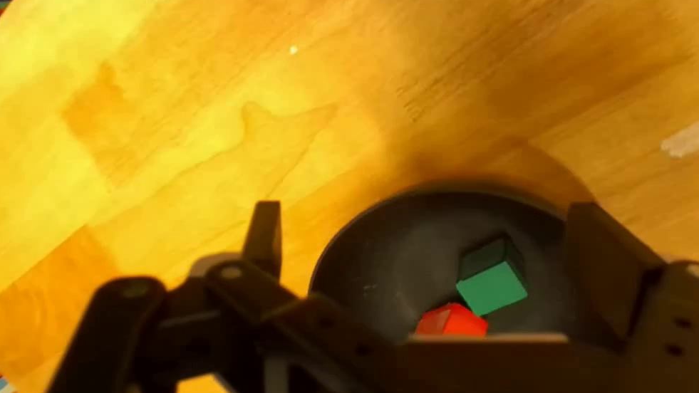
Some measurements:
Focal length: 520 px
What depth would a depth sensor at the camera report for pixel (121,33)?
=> about 34cm
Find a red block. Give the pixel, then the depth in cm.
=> (454,320), 31cm
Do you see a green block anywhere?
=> yes
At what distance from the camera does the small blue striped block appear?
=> can't see any small blue striped block
